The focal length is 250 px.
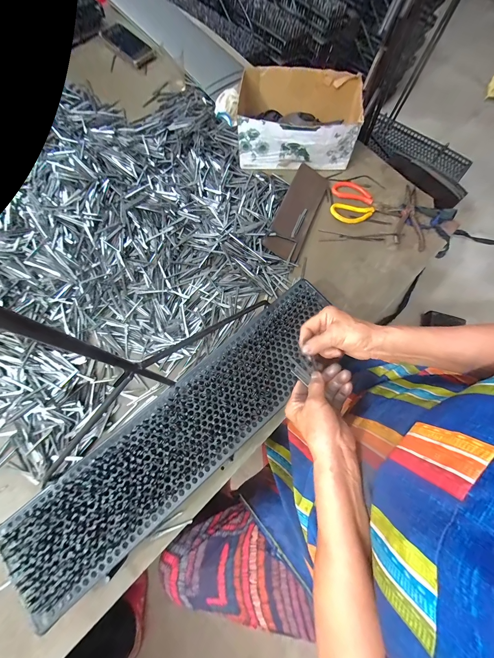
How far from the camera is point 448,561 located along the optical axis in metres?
0.164

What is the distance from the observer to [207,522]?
0.446 m

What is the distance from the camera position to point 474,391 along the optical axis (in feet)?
0.812

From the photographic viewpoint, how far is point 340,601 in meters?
0.237

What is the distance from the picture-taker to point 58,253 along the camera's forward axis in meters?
0.514

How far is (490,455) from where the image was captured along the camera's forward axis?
0.615 ft

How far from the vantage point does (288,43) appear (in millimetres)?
899

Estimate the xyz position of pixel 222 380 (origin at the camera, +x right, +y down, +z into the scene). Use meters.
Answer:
(-0.041, 0.085, 0.405)

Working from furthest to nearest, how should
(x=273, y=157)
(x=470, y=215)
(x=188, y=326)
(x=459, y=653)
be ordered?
(x=470, y=215), (x=273, y=157), (x=188, y=326), (x=459, y=653)

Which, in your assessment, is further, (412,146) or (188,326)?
(412,146)

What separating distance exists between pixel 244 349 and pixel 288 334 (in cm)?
8.1

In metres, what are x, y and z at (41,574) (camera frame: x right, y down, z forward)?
(-0.263, 0.315, 0.315)

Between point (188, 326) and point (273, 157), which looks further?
point (273, 157)

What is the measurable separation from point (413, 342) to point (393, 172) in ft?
1.776

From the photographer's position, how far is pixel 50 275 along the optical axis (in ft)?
1.658

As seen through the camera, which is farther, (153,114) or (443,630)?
(153,114)

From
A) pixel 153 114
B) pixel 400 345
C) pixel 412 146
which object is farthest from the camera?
pixel 412 146

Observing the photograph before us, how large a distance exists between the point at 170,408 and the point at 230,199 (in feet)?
1.583

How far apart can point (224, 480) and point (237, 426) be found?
112 millimetres

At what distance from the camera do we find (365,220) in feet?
1.913

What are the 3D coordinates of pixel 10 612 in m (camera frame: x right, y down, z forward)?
(-0.353, 0.424, 0.366)

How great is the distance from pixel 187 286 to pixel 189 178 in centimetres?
30.7

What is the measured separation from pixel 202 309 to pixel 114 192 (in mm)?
377
